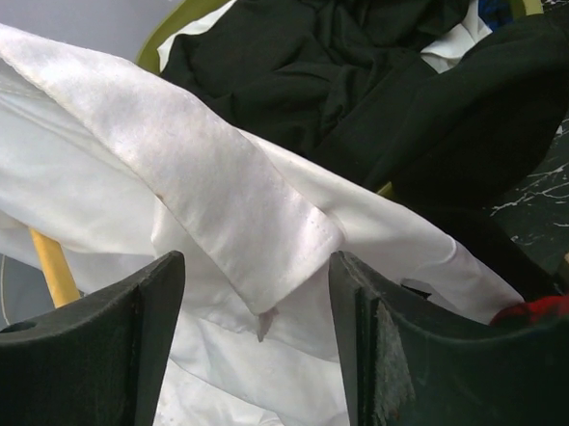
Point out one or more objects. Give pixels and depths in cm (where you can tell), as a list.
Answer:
- black garment [335,47]: 28.2 cm
- hanger [53,267]

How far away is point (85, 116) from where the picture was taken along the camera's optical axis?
0.139 metres

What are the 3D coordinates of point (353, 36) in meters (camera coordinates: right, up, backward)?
(0.051, 0.131, -0.281)

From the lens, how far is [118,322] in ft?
0.283

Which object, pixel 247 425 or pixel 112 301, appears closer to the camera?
pixel 112 301

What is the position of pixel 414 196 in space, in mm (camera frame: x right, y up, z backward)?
(84, 11, -248)

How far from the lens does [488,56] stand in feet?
0.691

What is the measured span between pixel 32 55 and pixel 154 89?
0.152 ft

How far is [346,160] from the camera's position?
23.4cm

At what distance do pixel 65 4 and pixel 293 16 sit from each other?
402 millimetres

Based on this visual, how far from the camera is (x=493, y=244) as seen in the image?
0.268 m

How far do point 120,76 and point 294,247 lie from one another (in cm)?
9.8

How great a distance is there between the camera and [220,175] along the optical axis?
15.1cm

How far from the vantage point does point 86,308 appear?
0.262 feet

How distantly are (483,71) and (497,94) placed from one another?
0.048ft

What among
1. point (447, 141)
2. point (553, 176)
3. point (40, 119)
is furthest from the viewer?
point (553, 176)

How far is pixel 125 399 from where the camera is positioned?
0.091 metres

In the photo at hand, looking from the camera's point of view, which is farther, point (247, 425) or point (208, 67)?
point (247, 425)
